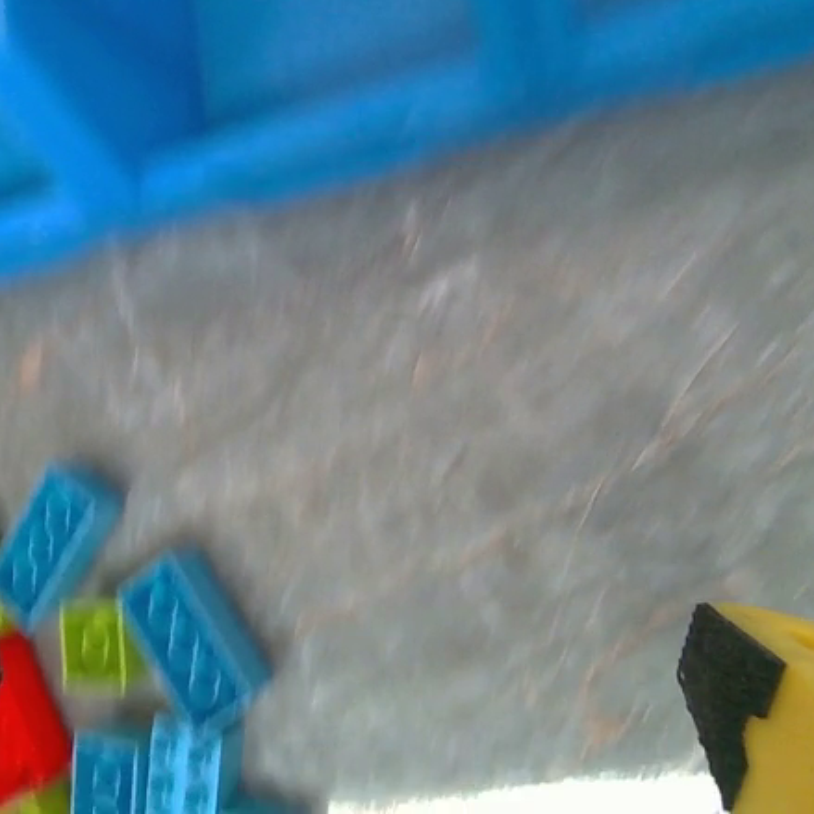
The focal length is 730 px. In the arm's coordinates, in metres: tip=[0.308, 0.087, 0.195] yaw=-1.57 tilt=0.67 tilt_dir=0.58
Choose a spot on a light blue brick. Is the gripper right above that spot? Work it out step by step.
Light blue brick: at (191, 759)
Where the gripper would land: (538, 505)
Offset right in the picture ≈ -0.130 m
Offset up in the picture ≈ -0.099 m
Picture right, in the arm's axes = (cos(yaw), sin(yaw)) = (cos(-1.57), sin(-1.57)) = (0.001, -1.000)
Picture up, in the arm's axes = (-sin(yaw), cos(yaw)) = (1.000, 0.001)
Move = offset right × picture right + offset up × picture up = -0.130 × (0.001, -1.000) + (-0.099) × (1.000, 0.001) = (-0.099, 0.130) m
Goal = tip + move = (0.308, 0.087) + (-0.099, 0.130) = (0.209, 0.217) m
Distance to move = √((-0.099)² + 0.130²) = 0.163 m
Lined up (within 0.02 m)? 0.163 ≥ 0.02, so no
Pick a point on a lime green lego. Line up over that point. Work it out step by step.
Lime green lego: at (101, 661)
Where the gripper would land: (538, 505)
Offset right in the picture ≈ -0.176 m
Offset up in the picture ≈ -0.068 m
Picture right, in the arm's axes = (cos(yaw), sin(yaw)) = (cos(-1.57), sin(-1.57)) = (0.001, -1.000)
Picture up, in the arm's axes = (-sin(yaw), cos(yaw)) = (1.000, 0.001)
Move = offset right × picture right + offset up × picture up = -0.176 × (0.001, -1.000) + (-0.068) × (1.000, 0.001) = (-0.068, 0.176) m
Goal = tip + move = (0.308, 0.087) + (-0.068, 0.176) = (0.240, 0.263) m
Distance to move = √((-0.068)² + 0.176²) = 0.189 m
Lined up before the move (within 0.02 m)? 0.189 ≥ 0.02, so no
